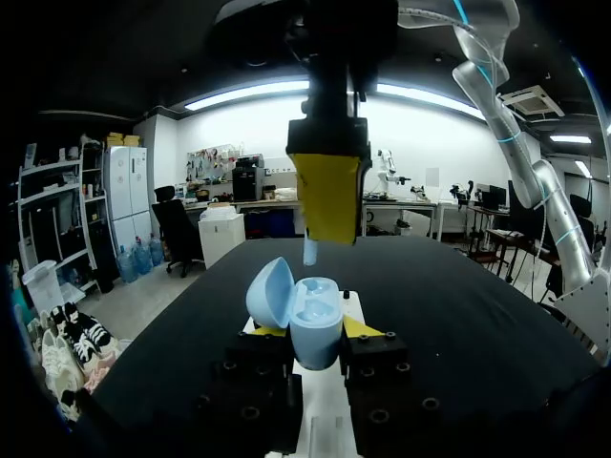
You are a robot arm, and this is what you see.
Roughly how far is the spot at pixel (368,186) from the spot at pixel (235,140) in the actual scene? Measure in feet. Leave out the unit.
7.5
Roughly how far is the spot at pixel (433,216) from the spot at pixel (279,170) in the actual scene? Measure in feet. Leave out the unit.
7.6
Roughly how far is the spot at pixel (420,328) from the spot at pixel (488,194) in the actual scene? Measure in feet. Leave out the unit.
9.2
